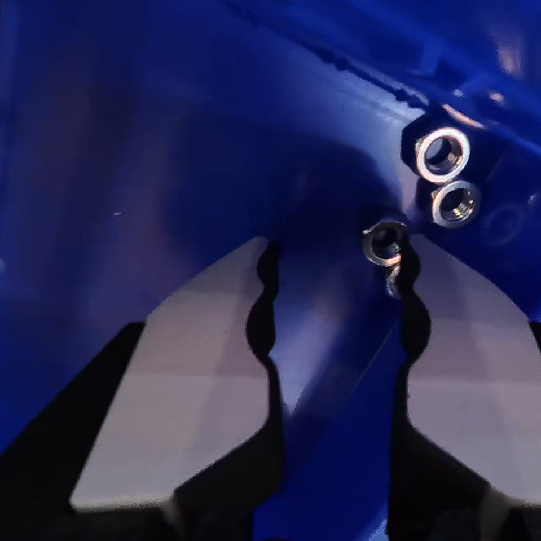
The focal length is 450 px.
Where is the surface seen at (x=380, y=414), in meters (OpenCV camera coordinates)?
(0.042, 0.052, 0.160)

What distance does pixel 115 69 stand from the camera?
0.121m

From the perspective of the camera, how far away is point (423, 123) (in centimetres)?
12.7

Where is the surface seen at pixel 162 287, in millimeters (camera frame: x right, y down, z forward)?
(-32, 6, 154)

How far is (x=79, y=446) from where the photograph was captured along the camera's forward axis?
74 mm

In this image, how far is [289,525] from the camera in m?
0.197

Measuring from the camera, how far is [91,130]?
129 mm

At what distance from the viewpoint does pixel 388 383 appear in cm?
16.2

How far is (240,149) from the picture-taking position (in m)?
0.132

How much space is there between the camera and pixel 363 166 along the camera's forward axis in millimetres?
135

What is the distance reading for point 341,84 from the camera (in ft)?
0.404
